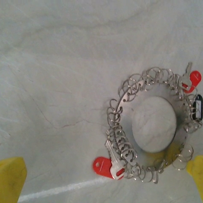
(1) How far off is the black tag located at 199,108 from whoever took this picture (cm)? Tell me briefly.
Solution: The distance from the camera to the black tag located at 199,108 is 28.7 cm.
(2) How far is the spot at pixel 2,171 from where the picture was taken (cm)? Tell me briefly.
Solution: The camera is separated from the spot at pixel 2,171 by 7.6 cm.
(3) From this vantage point, how far off is the keys located at 116,164 (cm)? Tell me briefly.
Solution: The range from the camera to the keys located at 116,164 is 22.4 cm.
(4) From the camera, how far is the spot at pixel 140,127 (cm)? Tell me briefly.
Solution: The spot at pixel 140,127 is at a depth of 24.0 cm.
(5) am i right that the spot at pixel 21,177 is further from camera than the spot at pixel 200,67
Reply YES or NO.
Solution: NO
